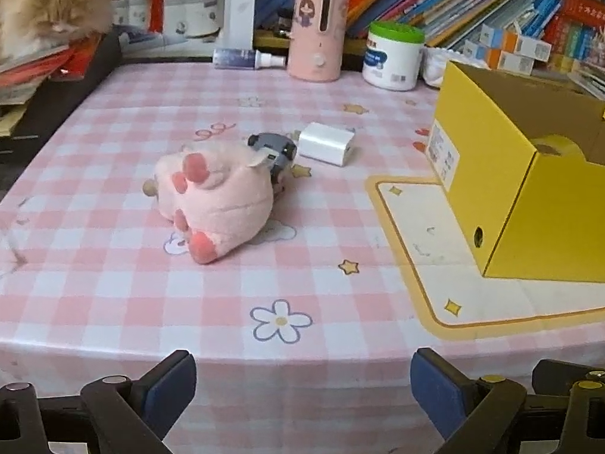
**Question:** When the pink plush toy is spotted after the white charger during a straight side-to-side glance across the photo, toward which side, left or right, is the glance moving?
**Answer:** left

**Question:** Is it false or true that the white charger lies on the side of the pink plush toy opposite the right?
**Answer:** false

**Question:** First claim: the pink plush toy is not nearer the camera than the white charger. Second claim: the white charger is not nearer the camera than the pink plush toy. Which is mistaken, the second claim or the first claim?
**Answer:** the first claim

